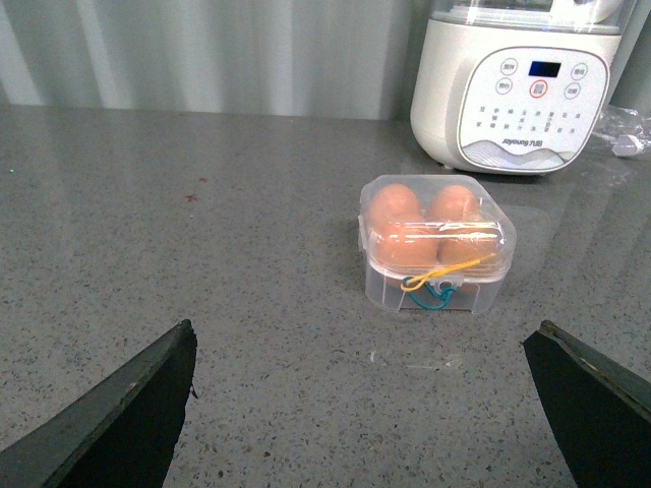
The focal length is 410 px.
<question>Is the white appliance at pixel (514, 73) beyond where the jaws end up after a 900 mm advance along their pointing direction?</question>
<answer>no</answer>
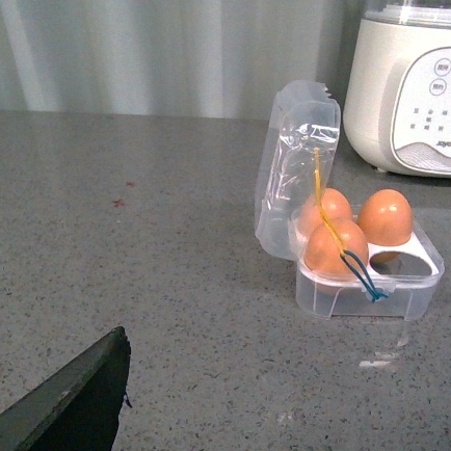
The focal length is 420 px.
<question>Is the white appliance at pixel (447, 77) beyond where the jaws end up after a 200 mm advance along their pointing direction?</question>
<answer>yes</answer>
